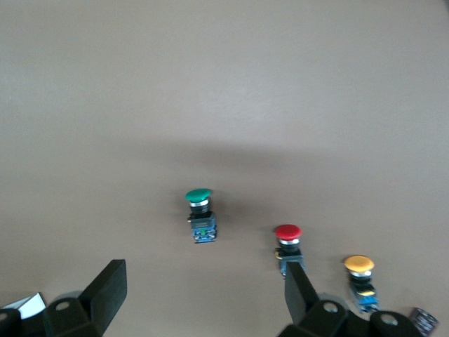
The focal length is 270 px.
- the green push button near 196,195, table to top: 3 cm
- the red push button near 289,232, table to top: 3 cm
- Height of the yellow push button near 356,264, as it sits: 3 cm
